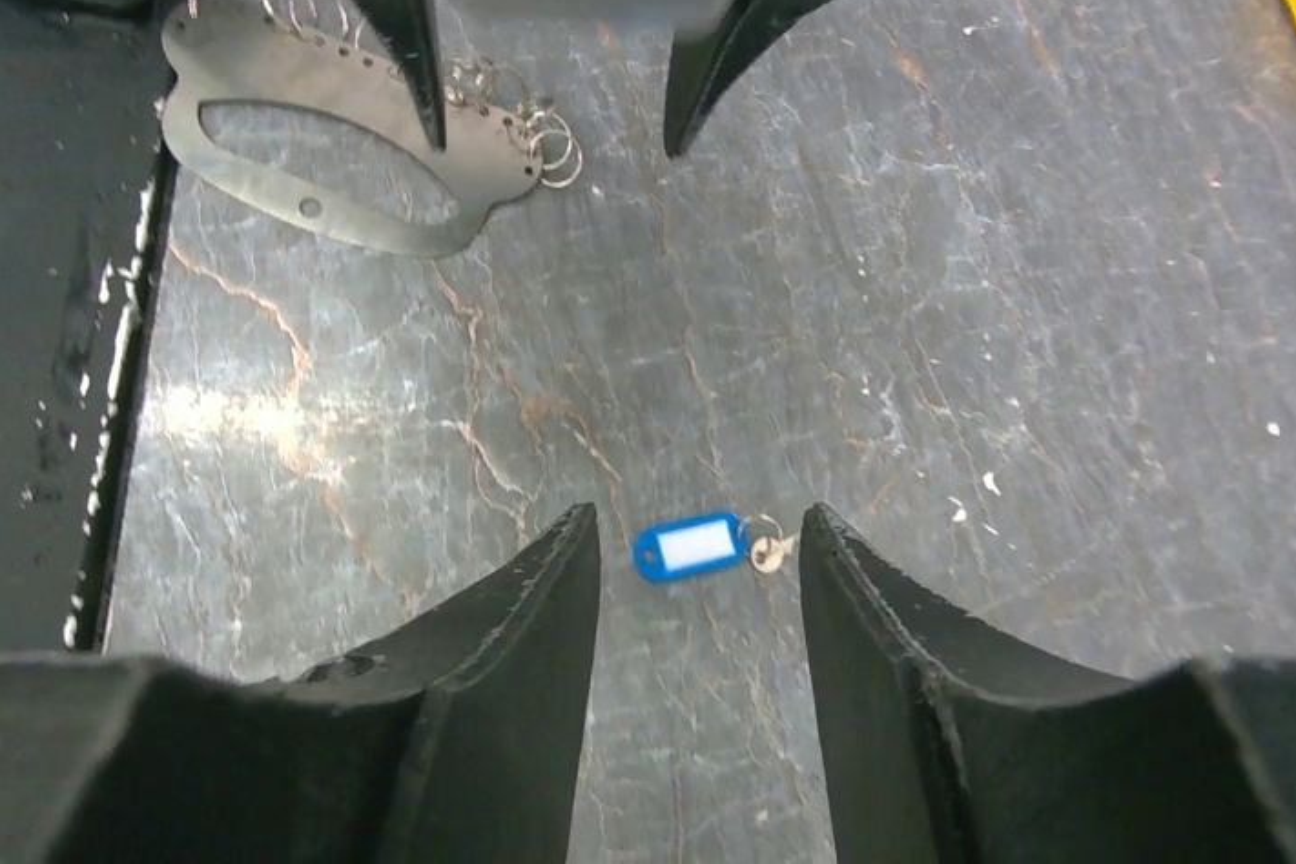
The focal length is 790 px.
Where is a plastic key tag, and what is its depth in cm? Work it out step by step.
Position in the image: (691, 545)
Opposite edges: (634, 561), (742, 534)
Size in the image = sqrt((742 - 634)**2 + (561 - 534)**2) = 111 px
True size ~ 4.6 cm
Depth = focal length * true size / size in the image = 790 * 4.6 / 111 = 32.7 cm
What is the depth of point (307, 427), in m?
0.29
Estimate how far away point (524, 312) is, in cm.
32.3
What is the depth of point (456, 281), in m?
0.32
